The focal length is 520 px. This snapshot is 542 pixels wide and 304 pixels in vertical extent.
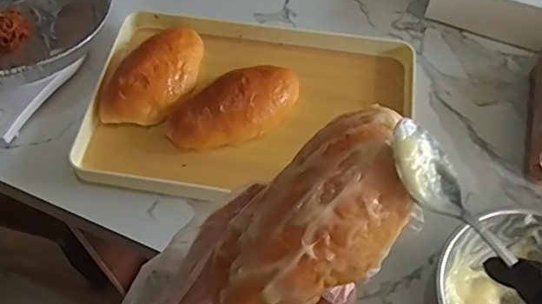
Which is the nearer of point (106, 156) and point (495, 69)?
point (106, 156)

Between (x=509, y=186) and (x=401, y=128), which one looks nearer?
(x=401, y=128)

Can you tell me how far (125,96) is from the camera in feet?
1.827

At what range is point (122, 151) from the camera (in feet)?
1.878

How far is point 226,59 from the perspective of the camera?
625 mm

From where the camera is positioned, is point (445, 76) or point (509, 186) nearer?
point (509, 186)

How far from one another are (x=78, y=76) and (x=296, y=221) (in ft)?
1.422

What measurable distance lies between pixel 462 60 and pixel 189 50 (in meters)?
0.326

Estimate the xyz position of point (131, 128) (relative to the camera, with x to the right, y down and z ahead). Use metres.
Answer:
(-0.156, -0.027, 0.575)

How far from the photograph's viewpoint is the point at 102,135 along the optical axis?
573 mm

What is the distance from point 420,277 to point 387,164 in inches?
9.54

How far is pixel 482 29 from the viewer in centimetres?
65.4

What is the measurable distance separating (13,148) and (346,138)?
420mm

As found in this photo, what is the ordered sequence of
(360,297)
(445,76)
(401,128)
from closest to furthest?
(401,128)
(360,297)
(445,76)

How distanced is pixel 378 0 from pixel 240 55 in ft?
0.664

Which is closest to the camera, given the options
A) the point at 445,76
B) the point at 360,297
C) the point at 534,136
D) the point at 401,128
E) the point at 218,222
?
the point at 401,128

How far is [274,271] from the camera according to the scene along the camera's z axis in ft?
0.934

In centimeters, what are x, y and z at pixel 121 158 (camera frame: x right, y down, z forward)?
(-16.7, 0.7, 57.0)

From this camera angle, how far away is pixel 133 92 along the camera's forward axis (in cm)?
55.8

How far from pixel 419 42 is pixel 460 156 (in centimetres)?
16.2

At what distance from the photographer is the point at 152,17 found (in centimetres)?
64.0

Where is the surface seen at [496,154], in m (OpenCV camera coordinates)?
(0.241, 0.002, 0.579)

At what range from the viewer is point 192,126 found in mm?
547
